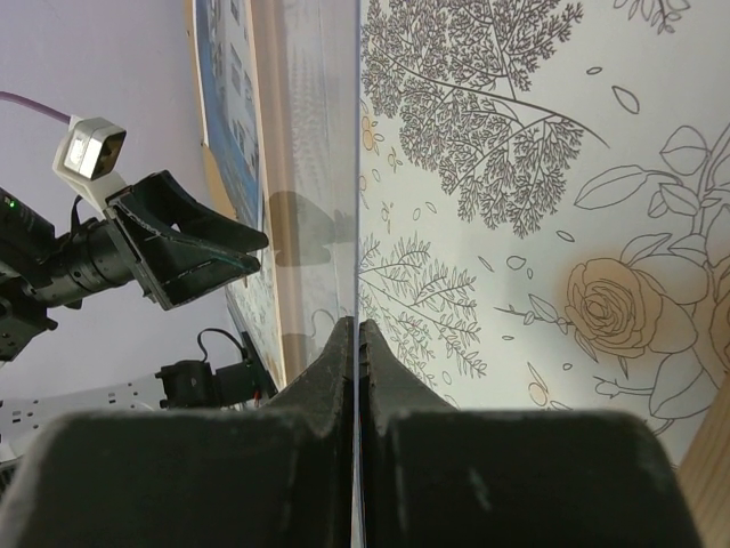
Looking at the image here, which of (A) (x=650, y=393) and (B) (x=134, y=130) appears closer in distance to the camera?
(A) (x=650, y=393)

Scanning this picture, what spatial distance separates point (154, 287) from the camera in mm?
364

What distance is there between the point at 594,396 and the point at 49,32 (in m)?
0.89

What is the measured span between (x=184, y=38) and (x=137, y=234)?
0.57 m

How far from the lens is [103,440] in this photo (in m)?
0.03

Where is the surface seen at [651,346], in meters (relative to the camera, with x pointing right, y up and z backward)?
(0.070, -0.017, -0.107)

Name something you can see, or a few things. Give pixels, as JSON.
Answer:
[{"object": "thin clear pane", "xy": [319, 171]}]

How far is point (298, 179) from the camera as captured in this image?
0.33 metres

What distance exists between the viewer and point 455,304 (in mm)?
180

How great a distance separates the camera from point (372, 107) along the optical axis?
8.19 inches

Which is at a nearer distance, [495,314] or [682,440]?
[682,440]

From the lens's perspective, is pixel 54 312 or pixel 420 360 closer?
pixel 420 360

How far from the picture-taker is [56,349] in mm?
876

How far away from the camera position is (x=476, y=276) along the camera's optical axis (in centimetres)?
16.4

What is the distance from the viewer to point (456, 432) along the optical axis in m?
0.03

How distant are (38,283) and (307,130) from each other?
269 mm

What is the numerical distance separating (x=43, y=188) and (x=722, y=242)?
0.93 metres

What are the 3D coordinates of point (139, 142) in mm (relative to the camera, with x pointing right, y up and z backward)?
(-400, 239, -795)
